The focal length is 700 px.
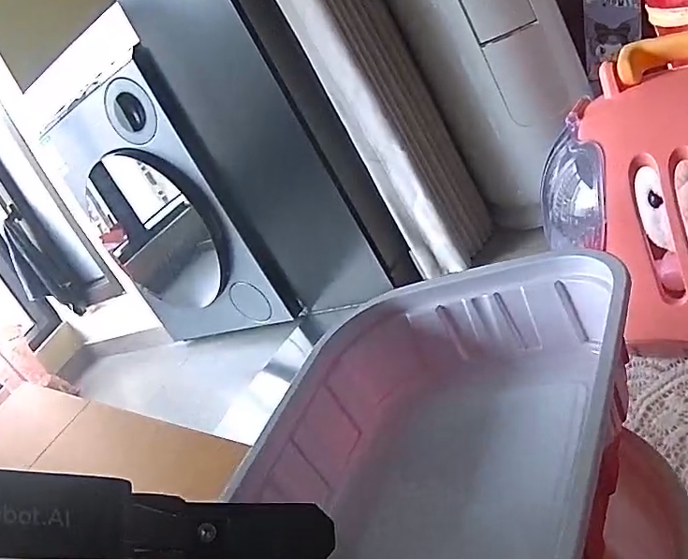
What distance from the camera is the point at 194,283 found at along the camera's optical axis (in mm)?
1853

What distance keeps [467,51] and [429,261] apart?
47.1 cm

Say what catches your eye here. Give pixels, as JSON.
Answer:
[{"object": "tray", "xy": [441, 453]}]

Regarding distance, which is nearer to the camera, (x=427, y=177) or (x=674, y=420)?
(x=674, y=420)

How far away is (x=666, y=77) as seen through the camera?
335mm

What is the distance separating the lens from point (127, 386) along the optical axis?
209.1 cm

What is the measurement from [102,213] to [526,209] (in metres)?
1.171

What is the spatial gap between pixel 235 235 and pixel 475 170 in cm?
56.9

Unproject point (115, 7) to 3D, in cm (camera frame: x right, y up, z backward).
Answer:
(-53.4, 62.8, -144.8)

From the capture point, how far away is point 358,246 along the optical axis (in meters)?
1.510

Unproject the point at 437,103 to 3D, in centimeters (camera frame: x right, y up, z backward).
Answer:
(19.1, 39.1, -149.8)

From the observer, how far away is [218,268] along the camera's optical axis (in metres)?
1.752

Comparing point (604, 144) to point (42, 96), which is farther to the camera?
point (42, 96)

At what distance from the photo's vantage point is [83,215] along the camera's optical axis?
6.695 feet

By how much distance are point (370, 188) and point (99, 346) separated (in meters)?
1.435

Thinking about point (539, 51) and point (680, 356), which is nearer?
point (680, 356)

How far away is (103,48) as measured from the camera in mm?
1521

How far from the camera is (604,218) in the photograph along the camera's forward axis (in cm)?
34.4
